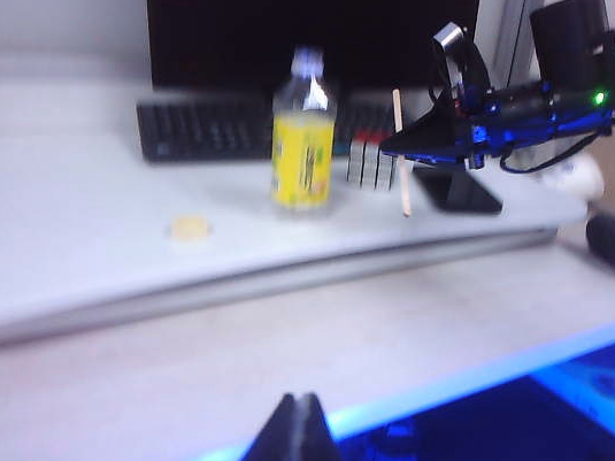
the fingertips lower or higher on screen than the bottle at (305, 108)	lower
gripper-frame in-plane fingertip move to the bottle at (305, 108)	44 millimetres left; 90 millimetres down
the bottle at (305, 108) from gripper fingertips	441 millimetres
